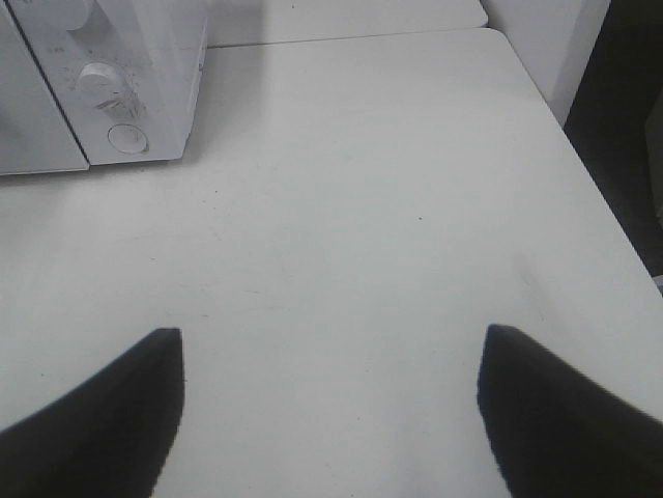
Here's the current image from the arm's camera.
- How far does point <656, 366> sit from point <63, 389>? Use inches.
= 17.1
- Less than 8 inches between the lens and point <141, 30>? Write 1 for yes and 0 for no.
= 0
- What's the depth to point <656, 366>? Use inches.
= 15.0
